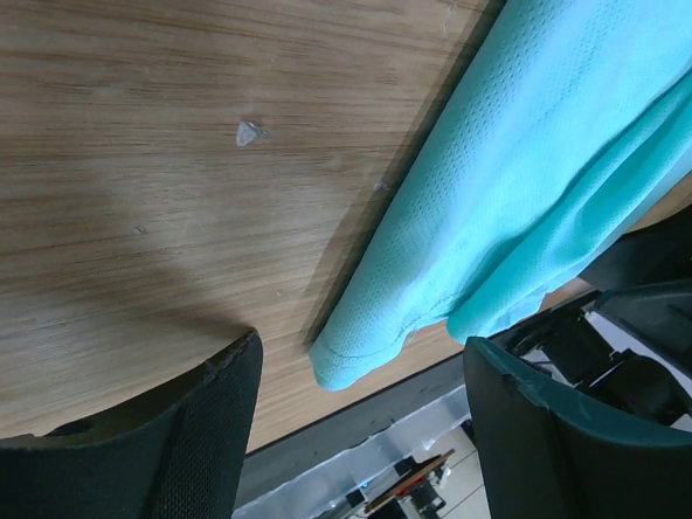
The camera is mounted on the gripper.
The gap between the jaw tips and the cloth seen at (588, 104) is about 0.10 m.
